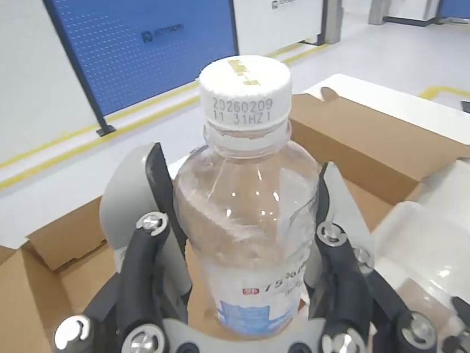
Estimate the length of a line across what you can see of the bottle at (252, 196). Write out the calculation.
Real span: about 5.9 cm
Edge pixels: (174, 190), (315, 202)
Span in pixels = sqrt((315 - 174)^2 + (202 - 190)^2) = 142 px
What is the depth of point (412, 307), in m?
0.323
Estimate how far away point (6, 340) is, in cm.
27.1
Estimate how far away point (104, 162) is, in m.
1.894
